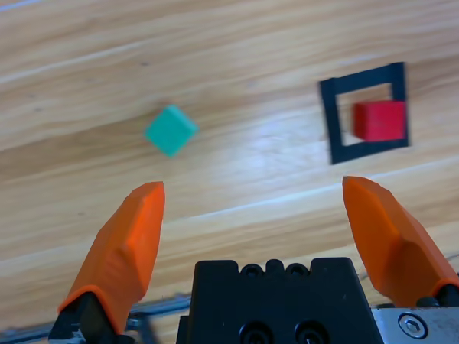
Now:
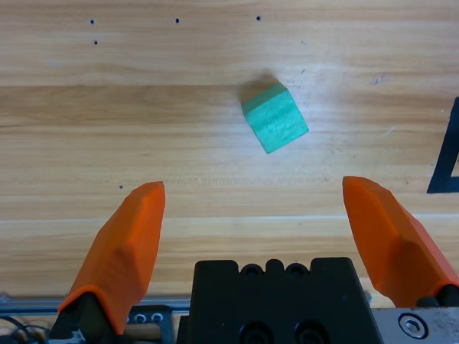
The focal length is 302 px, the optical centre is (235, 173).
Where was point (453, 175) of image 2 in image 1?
[345, 145]
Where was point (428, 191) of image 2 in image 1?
[333, 163]
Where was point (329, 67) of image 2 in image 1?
[208, 85]
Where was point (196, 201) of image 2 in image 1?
hidden
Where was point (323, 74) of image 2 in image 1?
[205, 91]
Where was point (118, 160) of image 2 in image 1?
[74, 192]
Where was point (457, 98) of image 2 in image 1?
[318, 82]
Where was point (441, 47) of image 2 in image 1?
[288, 49]
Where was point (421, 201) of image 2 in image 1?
[330, 173]
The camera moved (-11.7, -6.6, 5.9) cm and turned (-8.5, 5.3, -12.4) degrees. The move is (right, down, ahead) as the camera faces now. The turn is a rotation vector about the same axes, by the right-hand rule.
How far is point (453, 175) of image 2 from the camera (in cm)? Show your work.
Same point in image 1: (345, 145)
Lens distortion: small
With the camera's turn undone = (345, 145) rotated by (8.5, -5.3, 12.4) degrees = (324, 122)
Parallax in x = 324 - 453 = -129 px
Pixels from centre = 324 - 235 = 89 px
Depth = (focal length * move right - pixels from centre * move ahead) / parallax = (302 * (-11.7) - 89 * 5.9) / (-129) = (-3533.4 - 525.1) / (-129) = -4058.5 / (-129) = 31.5 cm
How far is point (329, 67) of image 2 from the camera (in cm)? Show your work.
Same point in image 1: (208, 85)
Lens distortion: small
With the camera's turn undone = (208, 85) rotated by (8.5, -5.3, 12.4) degrees = (203, 26)
Parallax in x = 203 - 329 = -126 px
Pixels from centre = 203 - 235 = -32 px
Depth = (focal length * move right - pixels from centre * move ahead) / parallax = (302 * (-11.7) - (-32) * 5.9) / (-126) = (-3533.4 - (-188.8)) / (-126) = -3344.6 / (-126) = 26.5 cm
